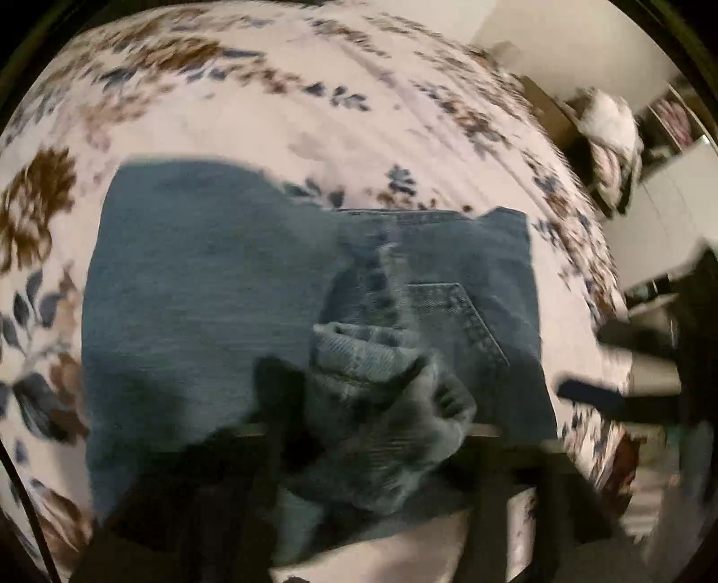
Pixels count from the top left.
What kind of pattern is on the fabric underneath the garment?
Floral
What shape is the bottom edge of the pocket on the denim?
Angled, coming to a point
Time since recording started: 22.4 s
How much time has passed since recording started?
22.4 s
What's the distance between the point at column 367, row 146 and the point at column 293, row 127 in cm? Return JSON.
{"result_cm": 7.2}
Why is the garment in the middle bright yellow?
The garment in the middle is blue, not yellow.
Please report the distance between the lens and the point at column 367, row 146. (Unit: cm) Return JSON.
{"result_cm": 23.2}
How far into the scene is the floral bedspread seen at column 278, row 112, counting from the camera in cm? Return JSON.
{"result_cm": 20.6}
